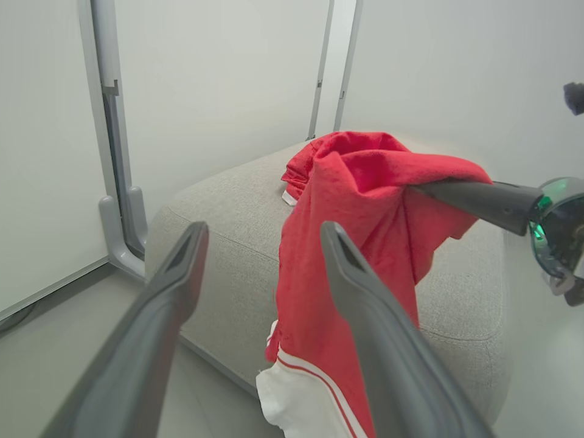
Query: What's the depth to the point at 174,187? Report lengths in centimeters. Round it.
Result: Approx. 88 cm
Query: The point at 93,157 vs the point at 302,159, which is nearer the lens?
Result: The point at 302,159
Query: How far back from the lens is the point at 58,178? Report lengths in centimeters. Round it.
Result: Approx. 58 cm
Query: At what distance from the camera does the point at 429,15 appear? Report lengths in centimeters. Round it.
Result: Approx. 109 cm
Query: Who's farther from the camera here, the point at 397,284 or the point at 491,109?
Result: The point at 491,109
